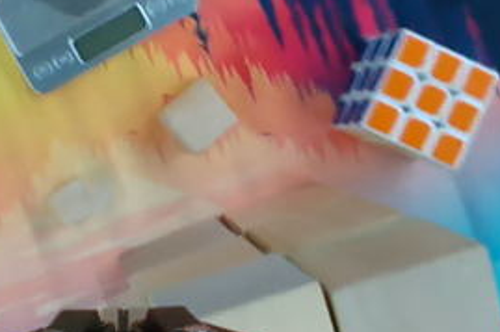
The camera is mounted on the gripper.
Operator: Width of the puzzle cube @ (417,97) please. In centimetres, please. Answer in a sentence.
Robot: The real-world width of the puzzle cube @ (417,97) is close to 6.9 cm.
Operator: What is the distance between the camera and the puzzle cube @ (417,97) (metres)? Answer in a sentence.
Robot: From where the picture was taken, the puzzle cube @ (417,97) is about 0.434 m away.
